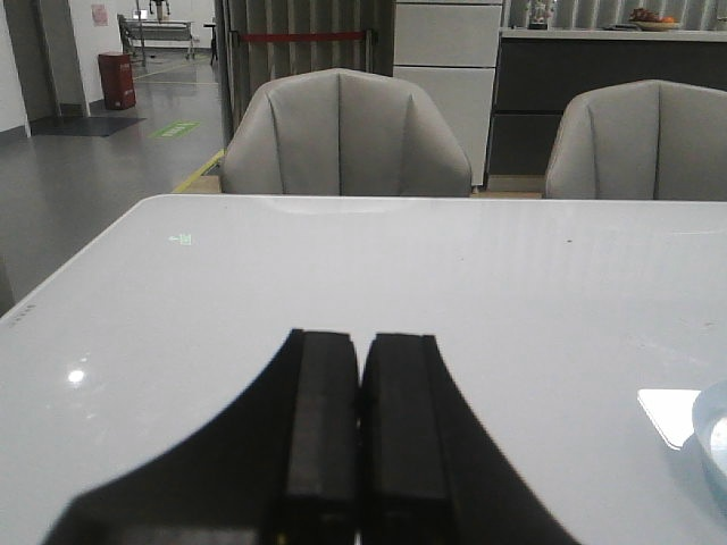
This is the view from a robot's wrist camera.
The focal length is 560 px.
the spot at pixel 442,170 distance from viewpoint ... 108.4 centimeters
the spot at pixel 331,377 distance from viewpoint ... 9.9 centimeters
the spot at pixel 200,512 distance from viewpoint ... 6.3 centimeters
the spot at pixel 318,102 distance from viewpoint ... 114.4 centimeters
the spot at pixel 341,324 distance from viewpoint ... 53.8 centimeters
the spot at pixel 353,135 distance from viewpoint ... 115.8 centimeters
